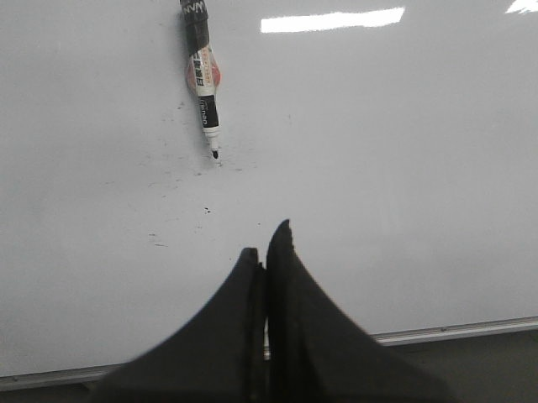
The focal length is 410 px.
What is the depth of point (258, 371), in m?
0.074
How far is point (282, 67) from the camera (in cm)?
37.8
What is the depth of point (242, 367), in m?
0.063
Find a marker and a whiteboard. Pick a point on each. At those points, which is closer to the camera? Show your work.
Marker: pixel (204, 73), depth ≈ 35.0 cm
Whiteboard: pixel (387, 138), depth ≈ 40.7 cm
Comparison: 35.0 < 40.7
Closer: marker
